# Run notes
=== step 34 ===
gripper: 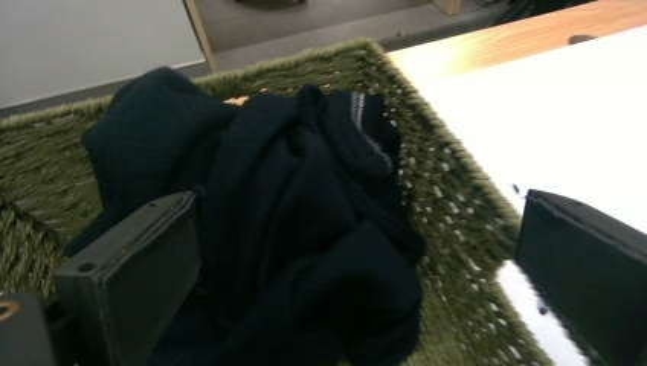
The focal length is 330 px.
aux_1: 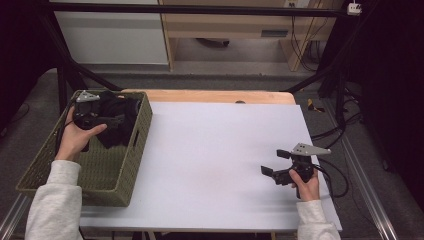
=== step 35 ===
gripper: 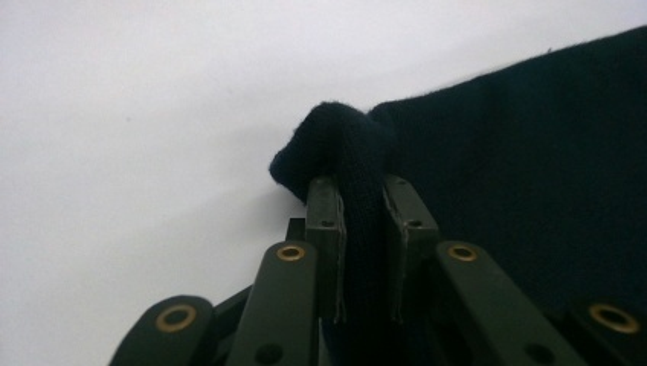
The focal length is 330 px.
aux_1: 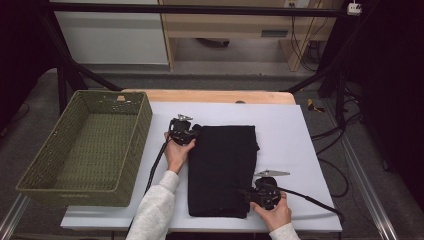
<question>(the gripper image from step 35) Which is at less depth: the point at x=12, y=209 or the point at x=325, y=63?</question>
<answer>Looks like the point at x=12, y=209.</answer>
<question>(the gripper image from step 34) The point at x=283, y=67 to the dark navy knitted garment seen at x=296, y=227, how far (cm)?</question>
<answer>Just about 11.0 centimetres.</answer>
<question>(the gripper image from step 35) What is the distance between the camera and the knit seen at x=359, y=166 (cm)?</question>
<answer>9.2 centimetres or so.</answer>
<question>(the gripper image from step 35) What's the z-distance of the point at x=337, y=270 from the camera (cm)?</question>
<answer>Close to 7.8 centimetres.</answer>
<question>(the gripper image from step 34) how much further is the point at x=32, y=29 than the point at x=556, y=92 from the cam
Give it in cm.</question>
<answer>By about 68.3 centimetres.</answer>
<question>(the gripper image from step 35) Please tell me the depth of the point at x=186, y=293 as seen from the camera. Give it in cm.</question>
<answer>I'd say 10.7 centimetres.</answer>
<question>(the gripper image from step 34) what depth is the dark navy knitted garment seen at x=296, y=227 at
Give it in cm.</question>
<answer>About 14.7 centimetres from the camera.</answer>
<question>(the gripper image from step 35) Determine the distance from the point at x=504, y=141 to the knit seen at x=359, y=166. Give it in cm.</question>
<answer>About 8.9 centimetres.</answer>
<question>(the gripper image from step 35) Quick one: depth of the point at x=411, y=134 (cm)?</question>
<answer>13.8 centimetres from the camera.</answer>
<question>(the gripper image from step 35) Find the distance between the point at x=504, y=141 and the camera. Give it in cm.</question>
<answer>I'd say 14.6 centimetres.</answer>
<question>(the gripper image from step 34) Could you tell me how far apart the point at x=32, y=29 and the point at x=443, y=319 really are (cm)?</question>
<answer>About 141.6 centimetres, straight-line.</answer>
